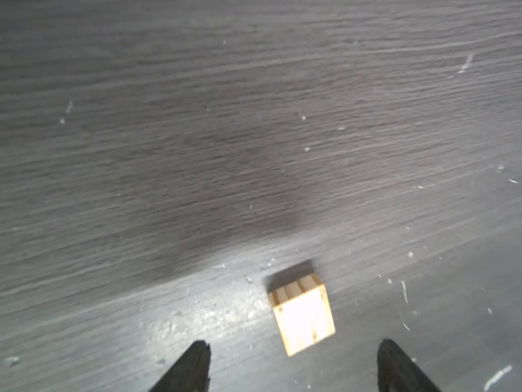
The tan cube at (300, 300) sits 3.5 centimeters from the gripper's fingertips.
